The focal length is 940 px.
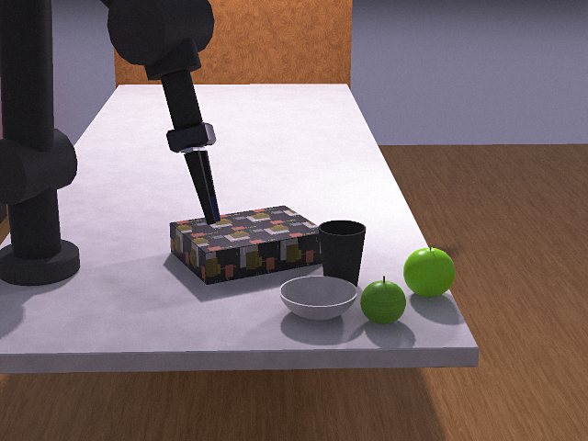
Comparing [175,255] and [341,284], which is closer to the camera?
[341,284]

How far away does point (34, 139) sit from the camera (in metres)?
1.423

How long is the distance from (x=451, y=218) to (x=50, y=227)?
335.6 cm

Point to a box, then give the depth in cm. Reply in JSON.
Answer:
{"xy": [246, 243], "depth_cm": 150.0}

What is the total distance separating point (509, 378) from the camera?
307.3 cm

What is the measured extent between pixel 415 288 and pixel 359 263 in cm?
9.8

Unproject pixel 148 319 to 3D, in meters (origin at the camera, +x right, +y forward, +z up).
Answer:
(-0.210, 1.357, -0.143)

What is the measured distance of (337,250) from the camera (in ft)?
4.682

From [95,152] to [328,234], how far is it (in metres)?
1.006

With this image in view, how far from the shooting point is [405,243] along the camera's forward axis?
5.460ft

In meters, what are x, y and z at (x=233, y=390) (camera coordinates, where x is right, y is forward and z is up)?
(-0.192, 2.998, -0.541)

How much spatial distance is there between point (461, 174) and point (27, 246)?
415.2 cm

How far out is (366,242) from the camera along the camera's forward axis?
166.8 centimetres

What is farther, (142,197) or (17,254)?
(142,197)

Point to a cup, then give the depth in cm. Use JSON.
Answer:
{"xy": [342, 249], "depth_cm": 142.5}

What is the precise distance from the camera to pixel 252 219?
5.304 feet

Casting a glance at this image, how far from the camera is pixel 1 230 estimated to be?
4.441 meters

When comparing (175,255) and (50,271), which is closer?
(50,271)

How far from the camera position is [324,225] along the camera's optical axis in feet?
4.826
